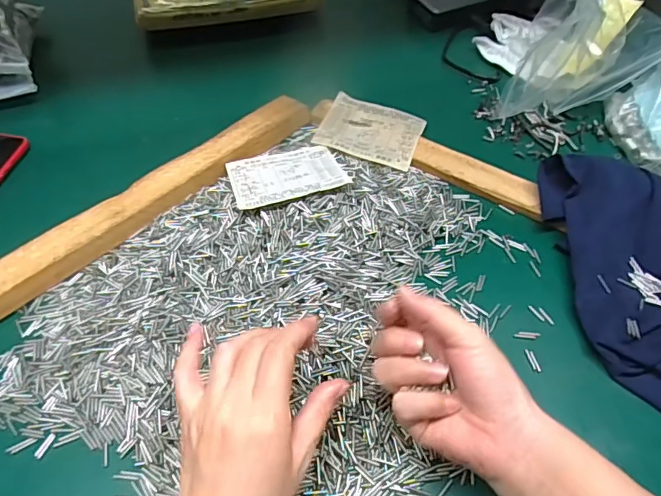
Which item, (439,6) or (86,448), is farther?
(439,6)

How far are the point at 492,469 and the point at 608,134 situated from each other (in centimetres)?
43.1

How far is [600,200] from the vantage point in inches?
17.27

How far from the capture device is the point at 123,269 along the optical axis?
435mm

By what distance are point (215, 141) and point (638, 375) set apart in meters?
0.444

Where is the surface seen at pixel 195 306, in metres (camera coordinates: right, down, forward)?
(-0.114, 0.050, 0.414)

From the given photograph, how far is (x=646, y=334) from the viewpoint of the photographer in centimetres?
38.6

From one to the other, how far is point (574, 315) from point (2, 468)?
45.3cm

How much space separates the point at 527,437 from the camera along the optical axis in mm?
282

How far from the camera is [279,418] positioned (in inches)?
10.49

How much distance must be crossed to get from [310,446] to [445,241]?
0.250 meters

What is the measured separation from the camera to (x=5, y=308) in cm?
40.9

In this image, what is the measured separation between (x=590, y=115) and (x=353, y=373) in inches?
17.56

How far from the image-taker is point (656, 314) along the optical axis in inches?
15.92

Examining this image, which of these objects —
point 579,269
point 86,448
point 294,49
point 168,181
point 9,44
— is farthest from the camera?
point 294,49

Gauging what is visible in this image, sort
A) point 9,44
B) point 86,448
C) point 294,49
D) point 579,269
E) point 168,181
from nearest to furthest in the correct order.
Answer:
point 86,448 → point 579,269 → point 168,181 → point 9,44 → point 294,49

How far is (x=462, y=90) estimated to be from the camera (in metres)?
0.615

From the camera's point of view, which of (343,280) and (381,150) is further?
(381,150)

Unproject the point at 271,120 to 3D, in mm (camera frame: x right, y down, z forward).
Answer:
(-65, -140, 538)

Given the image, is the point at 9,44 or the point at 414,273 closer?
the point at 414,273

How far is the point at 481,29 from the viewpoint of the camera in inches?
26.46

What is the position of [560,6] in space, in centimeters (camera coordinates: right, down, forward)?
(26.6, -27.9, 56.6)

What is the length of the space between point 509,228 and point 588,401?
0.173 meters
